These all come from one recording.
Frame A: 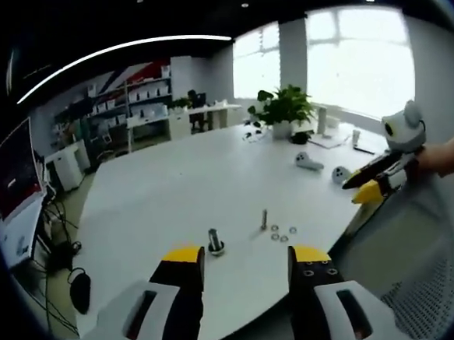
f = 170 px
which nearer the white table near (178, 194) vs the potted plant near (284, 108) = white table
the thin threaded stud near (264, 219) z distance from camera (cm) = 36.6
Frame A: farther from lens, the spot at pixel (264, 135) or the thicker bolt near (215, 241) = spot at pixel (264, 135)
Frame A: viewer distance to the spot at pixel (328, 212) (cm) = 39.6
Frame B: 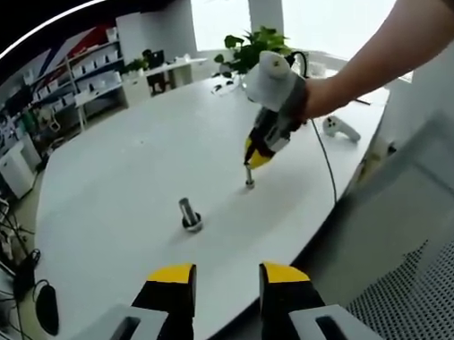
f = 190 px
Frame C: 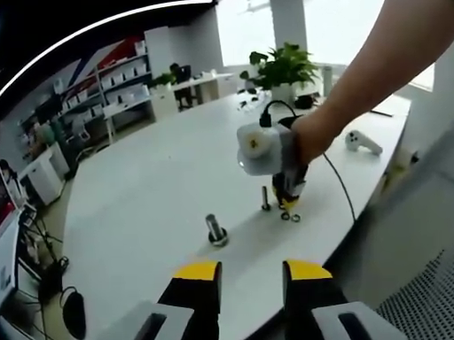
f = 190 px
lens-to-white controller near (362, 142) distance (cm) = 47.6
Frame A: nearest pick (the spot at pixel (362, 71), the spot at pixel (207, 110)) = spot at pixel (362, 71)
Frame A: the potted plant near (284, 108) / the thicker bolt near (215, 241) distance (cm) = 88.0
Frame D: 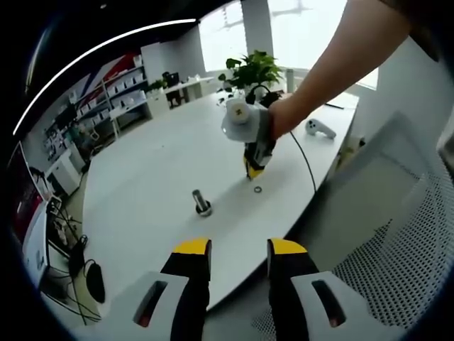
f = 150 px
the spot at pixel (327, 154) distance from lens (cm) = 44.1
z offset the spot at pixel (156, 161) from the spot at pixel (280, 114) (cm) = 27.4
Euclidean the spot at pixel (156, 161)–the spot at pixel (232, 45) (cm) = 360.3
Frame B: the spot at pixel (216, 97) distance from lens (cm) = 92.3
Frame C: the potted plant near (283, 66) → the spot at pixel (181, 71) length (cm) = 332.0
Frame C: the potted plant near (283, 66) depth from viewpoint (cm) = 84.4
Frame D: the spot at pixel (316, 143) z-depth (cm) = 49.5
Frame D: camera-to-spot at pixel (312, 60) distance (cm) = 167.7
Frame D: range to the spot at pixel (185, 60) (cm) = 383.2
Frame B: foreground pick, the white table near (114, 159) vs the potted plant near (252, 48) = white table
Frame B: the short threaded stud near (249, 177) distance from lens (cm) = 39.0
